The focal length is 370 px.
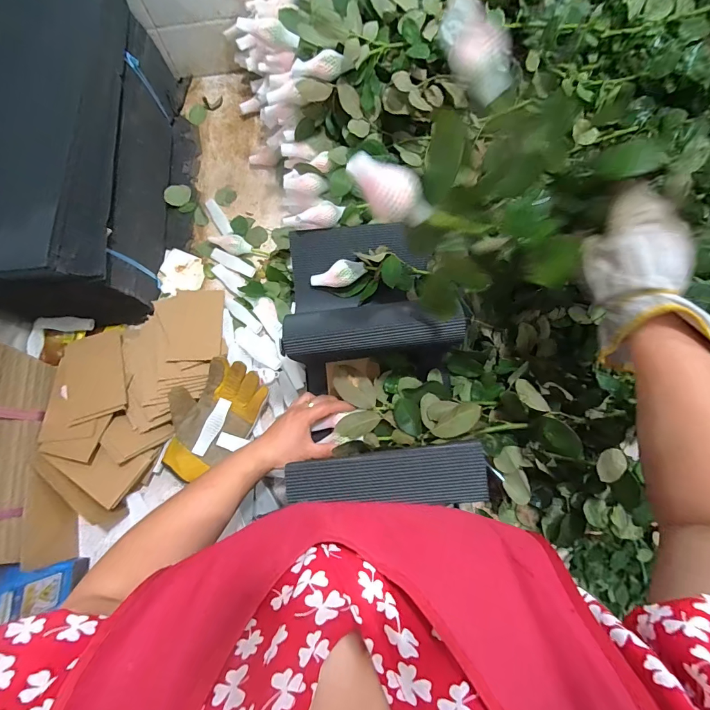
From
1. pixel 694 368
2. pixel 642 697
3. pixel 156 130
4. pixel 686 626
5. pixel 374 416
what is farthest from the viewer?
pixel 156 130

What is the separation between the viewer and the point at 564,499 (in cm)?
53.8

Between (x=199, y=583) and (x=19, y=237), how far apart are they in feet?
1.680

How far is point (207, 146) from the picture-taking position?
77.8 centimetres

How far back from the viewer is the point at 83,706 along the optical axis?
180 millimetres

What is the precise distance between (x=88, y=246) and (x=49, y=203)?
0.067m

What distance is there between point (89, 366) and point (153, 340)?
105 mm

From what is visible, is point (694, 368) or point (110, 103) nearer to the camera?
point (694, 368)

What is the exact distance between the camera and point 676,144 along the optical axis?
1.855 feet

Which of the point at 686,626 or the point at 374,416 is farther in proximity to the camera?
the point at 374,416

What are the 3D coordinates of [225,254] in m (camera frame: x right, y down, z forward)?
(-0.243, -0.189, 0.693)

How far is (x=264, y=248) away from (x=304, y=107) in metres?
0.244

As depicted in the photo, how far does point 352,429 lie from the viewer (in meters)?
0.493

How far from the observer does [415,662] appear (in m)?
0.193

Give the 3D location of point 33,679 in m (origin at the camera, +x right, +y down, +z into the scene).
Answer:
(-0.180, 0.182, 0.207)

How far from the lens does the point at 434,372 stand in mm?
521

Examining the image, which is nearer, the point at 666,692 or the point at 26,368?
the point at 666,692

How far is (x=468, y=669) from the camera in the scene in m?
0.178

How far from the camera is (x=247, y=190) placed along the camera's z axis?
2.426ft

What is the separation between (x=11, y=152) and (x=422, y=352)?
0.654 meters

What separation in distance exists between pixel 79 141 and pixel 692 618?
81.7cm

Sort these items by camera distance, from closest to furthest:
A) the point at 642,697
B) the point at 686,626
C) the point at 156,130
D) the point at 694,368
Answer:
the point at 642,697
the point at 686,626
the point at 694,368
the point at 156,130

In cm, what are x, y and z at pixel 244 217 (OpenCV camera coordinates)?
(-21.5, -26.8, 72.0)
